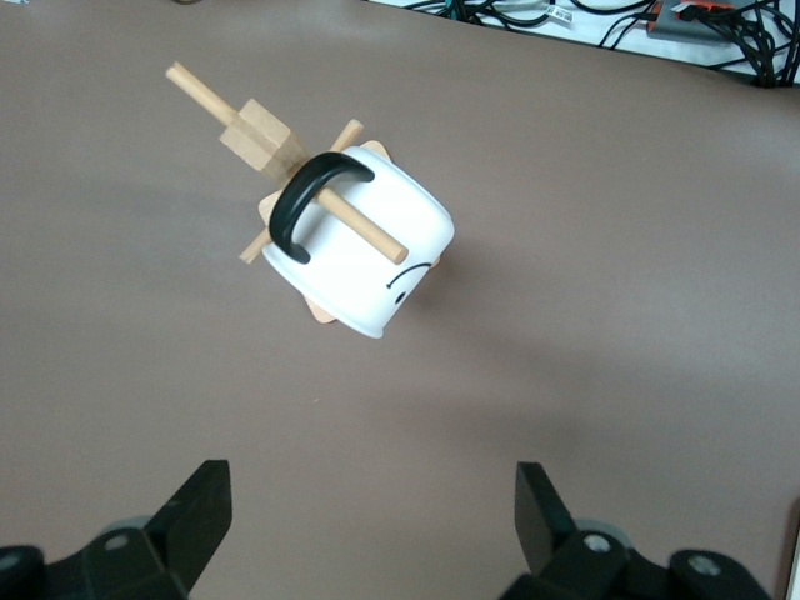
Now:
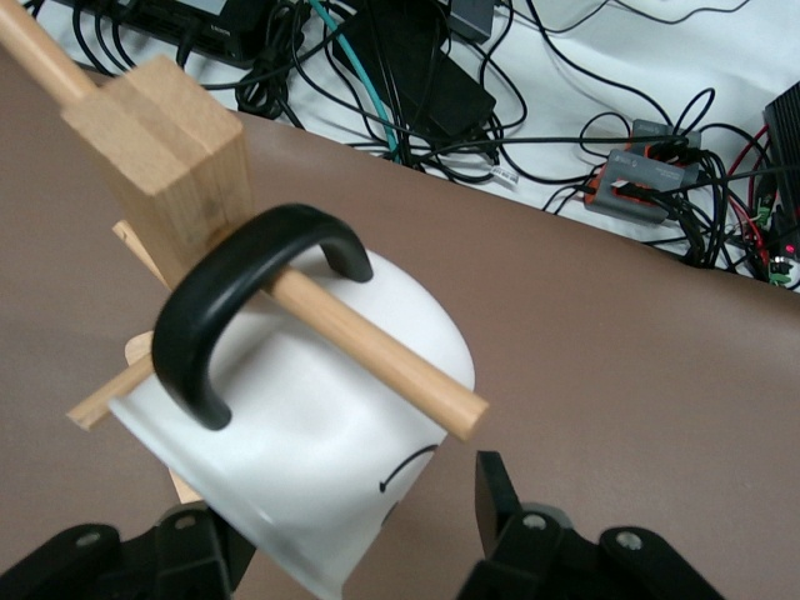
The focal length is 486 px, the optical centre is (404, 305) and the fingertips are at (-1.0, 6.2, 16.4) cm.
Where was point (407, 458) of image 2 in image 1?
[403, 271]
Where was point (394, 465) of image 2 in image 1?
[394, 275]
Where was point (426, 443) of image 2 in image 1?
[416, 262]
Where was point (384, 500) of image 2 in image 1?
[392, 292]
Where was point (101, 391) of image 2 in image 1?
[255, 242]
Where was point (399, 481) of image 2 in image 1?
[401, 283]
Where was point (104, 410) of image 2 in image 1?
[258, 252]
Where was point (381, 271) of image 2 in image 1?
[382, 175]
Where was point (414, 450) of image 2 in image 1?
[408, 267]
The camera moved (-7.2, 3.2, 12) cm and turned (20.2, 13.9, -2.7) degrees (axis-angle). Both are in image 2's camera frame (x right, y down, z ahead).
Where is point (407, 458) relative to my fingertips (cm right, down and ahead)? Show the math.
In image 1: (403, 271)
Lens distortion: small
With the camera's turn undone = (403, 271) rotated by (-20.2, -13.9, 2.7) degrees = (276, 446)
Shift in x = 276 - 407 = -131 px
Pixels from centre = 276 - 404 = -128 px
Depth = (focal length × move right - pixels from centre × move ahead) / shift = (486 × (-7.2) - (-128) × 12) / (-131) = (-3499.2 - (-1536)) / (-131) = -1963.2 / (-131) = 15.0 cm
Right of the camera = (x - centre x) × depth / focal length = (407 - 404) × 15.0 / 486 = 0.1 cm
Down from the camera = (y - centre y) × depth / focal length = (458 - 305) × 15.0 / 486 = 4.7 cm
From the fingertips = (right, down, depth) - fingertips = (0.1, 4.7, 15.0) - (-1.0, 6.2, 16.4) = (1.1, -1.5, -1.4) cm
Between the fingers? maybe
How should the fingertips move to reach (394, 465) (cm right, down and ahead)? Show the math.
In image 1: (394, 275)
Lens distortion: small
With the camera's turn undone = (394, 275) rotated by (-20.2, -13.9, 2.7) degrees = (266, 450)
Shift in x = 266 - 394 = -128 px
Pixels from centre = 266 - 404 = -138 px
Depth = (focal length × move right - pixels from centre × move ahead) / shift = (486 × (-7.2) - (-138) × 12) / (-128) = (-3499.2 - (-1656)) / (-128) = -1843.2 / (-128) = 14.4 cm
Right of the camera = (x - centre x) × depth / focal length = (394 - 404) × 14.4 / 486 = -0.3 cm
Down from the camera = (y - centre y) × depth / focal length = (465 - 305) × 14.4 / 486 = 4.7 cm
From the fingertips = (right, down, depth) - fingertips = (-0.3, 4.7, 14.4) - (-1.0, 6.2, 16.4) = (0.7, -1.5, -2.0) cm
Between the fingers? maybe
